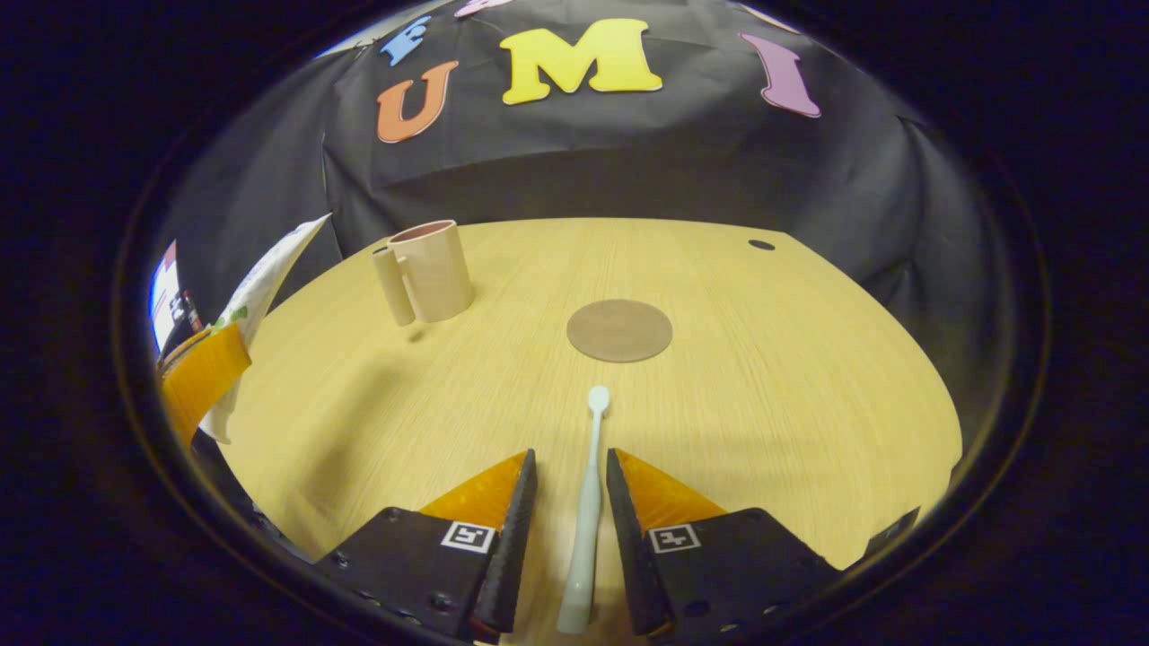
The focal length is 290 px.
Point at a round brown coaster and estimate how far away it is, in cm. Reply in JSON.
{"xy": [620, 330], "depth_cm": 26.2}
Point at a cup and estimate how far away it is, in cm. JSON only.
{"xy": [420, 263], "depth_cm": 24.2}
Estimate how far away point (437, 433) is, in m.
0.173
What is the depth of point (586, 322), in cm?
27.7
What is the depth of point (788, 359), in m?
0.212
